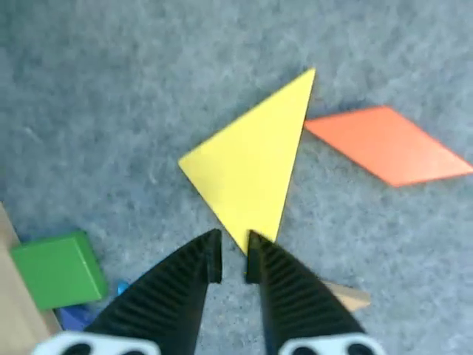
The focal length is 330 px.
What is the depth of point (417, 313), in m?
0.170
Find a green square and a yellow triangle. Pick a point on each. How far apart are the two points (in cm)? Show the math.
Green square: at (58, 268), depth ≈ 16.2 cm
Yellow triangle: at (240, 169), depth ≈ 14.6 cm
Gap across the image ≈ 10.1 cm
Depth gap = 16.2 - 14.6 = 1.6 cm
Distance = sqrt(gap across the image^2 + depth gap^2) = sqrt(10.1^2 + 1.6^2) = 10.2 cm
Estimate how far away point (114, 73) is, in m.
0.144
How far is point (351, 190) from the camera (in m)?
0.153
